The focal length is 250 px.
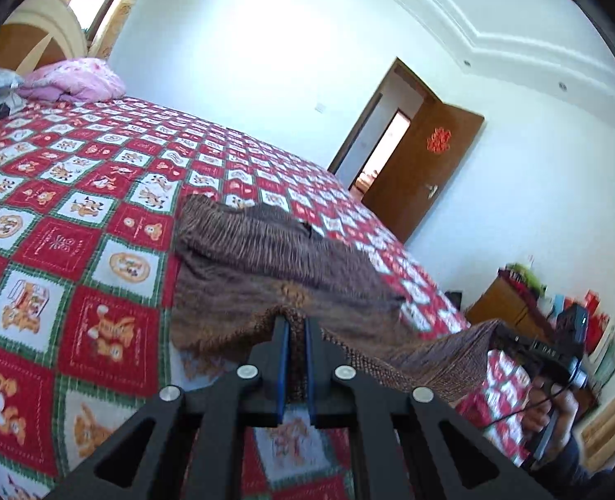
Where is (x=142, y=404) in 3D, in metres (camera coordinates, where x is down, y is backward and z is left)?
(0.122, -0.139, 0.131)

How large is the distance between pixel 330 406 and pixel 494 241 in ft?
7.84

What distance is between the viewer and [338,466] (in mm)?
176

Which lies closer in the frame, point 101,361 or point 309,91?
point 101,361

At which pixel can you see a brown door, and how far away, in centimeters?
(432, 164), 242.9 centimeters

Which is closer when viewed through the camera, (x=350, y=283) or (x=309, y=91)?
(x=350, y=283)

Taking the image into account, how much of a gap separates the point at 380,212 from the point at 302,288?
2818mm

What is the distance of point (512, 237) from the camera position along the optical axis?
1.63 meters

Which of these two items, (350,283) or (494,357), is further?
(494,357)

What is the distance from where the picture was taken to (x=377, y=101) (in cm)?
383.0

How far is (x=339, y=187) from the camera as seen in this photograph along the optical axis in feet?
4.16

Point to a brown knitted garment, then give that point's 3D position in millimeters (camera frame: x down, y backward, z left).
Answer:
[263, 263], at (18, -351, 62)

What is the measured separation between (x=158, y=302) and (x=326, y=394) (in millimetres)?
223

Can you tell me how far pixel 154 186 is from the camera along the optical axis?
1.305 feet

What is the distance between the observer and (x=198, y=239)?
0.32 meters

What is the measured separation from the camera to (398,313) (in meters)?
0.46

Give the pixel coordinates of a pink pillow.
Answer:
(78, 82)

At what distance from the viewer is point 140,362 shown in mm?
164

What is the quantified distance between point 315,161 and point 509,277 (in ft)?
6.97

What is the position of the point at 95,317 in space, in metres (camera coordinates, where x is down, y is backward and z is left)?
(0.059, -0.159, 0.190)
